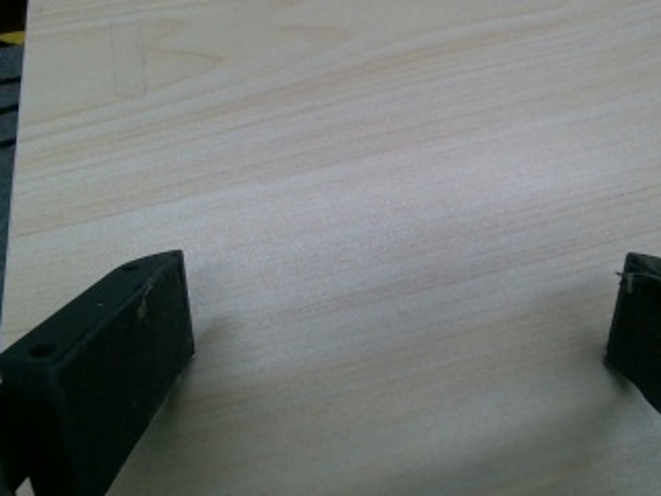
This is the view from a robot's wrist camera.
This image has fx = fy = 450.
From where the picture was taken, the point at column 655, row 342 is about 7.2 centimetres away.
From where the picture was taken, the point at column 81, row 191 is about 12.1 centimetres away.
From where the picture was taken, the point at column 546, row 207 is about 11.0 centimetres away.
From where the picture was taken, the point at column 533, row 25 is about 14.1 centimetres away.
